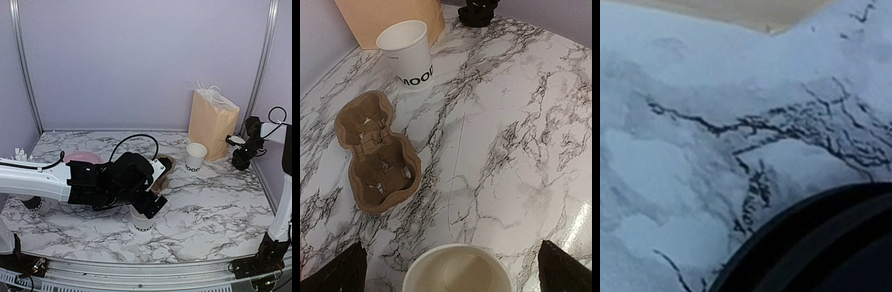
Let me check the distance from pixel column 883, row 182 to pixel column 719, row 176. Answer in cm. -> 4.4 cm
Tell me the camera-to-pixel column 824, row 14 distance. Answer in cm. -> 12.8 cm
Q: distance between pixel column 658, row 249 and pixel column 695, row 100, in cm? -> 3.7 cm
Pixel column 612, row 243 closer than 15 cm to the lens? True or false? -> True
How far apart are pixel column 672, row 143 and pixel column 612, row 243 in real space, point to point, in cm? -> 2.8 cm
